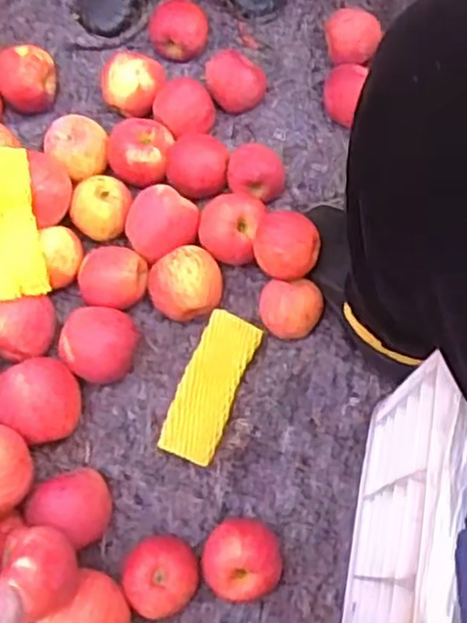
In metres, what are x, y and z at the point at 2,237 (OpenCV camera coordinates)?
(-0.233, -0.075, 0.724)

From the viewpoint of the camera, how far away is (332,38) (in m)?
0.841

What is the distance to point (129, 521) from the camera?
0.748m

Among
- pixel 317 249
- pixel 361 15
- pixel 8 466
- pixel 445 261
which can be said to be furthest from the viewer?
pixel 361 15

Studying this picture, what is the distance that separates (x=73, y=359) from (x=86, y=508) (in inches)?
5.71

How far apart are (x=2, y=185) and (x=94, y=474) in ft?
1.006

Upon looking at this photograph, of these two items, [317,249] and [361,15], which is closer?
[317,249]

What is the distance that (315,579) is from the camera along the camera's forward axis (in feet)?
2.424

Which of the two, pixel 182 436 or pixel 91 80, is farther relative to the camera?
pixel 91 80

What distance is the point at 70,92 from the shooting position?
0.886 m

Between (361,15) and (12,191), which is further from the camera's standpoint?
(361,15)

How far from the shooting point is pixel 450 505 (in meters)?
0.471

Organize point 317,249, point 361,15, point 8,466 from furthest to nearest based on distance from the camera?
point 361,15 → point 317,249 → point 8,466

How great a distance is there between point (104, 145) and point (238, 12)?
0.263m

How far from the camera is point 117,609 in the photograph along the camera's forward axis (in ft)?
2.292

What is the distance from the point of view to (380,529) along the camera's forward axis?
622 mm

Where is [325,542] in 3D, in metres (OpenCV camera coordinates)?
(0.095, 0.238, 0.752)

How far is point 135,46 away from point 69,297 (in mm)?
344

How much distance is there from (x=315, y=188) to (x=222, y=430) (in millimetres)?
296

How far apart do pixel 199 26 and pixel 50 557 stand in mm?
612

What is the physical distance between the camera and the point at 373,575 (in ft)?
2.040

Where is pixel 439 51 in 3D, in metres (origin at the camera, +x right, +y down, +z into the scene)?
(0.120, -0.151, 0.404)

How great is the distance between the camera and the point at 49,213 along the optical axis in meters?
0.767
